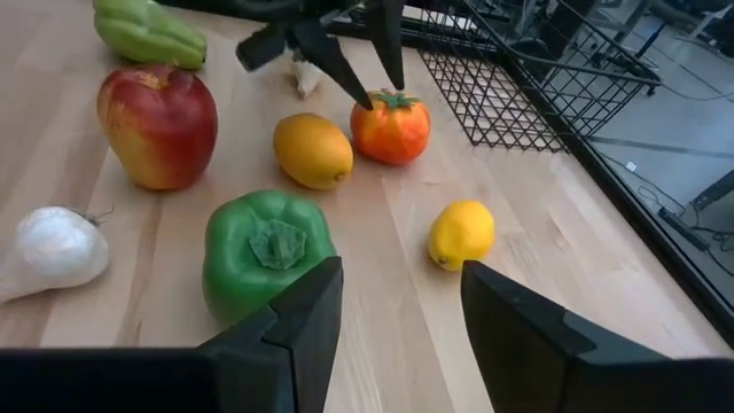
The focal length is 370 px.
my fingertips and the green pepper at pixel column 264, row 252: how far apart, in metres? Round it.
I estimate 0.11 metres.

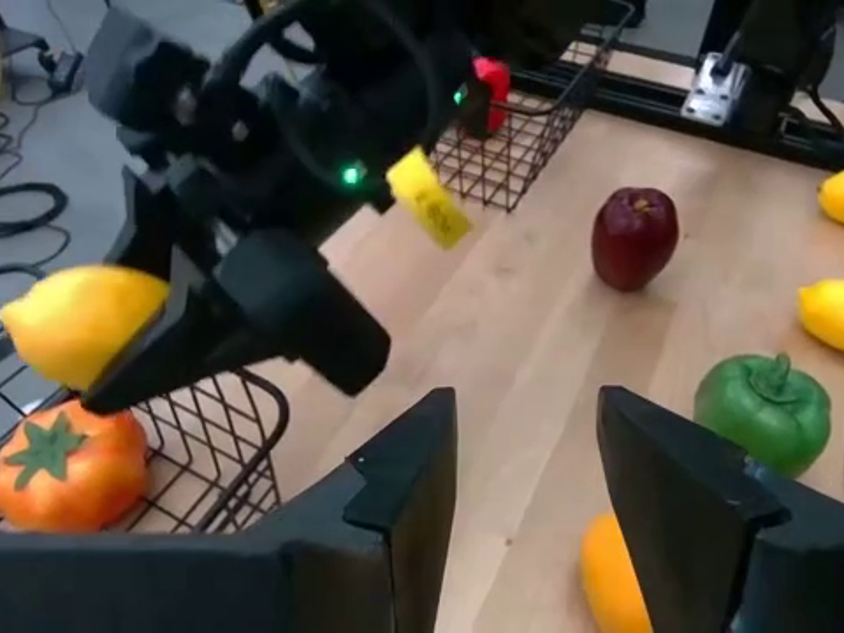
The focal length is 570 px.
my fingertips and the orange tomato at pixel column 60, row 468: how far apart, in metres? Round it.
I estimate 0.32 metres.

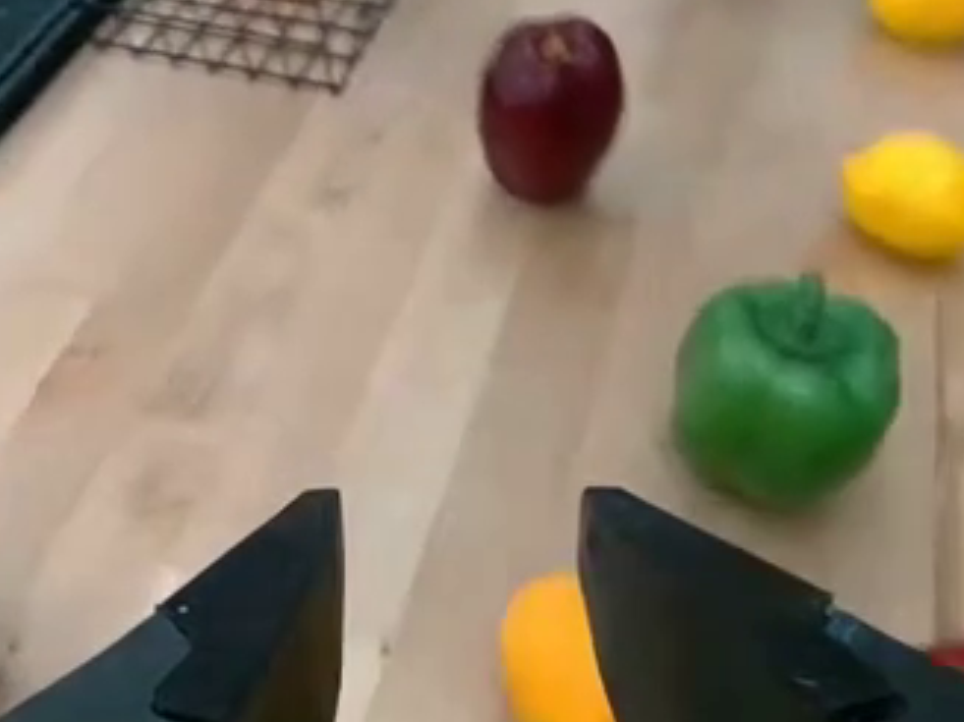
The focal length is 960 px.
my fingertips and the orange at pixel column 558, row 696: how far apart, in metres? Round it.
I estimate 0.20 metres.

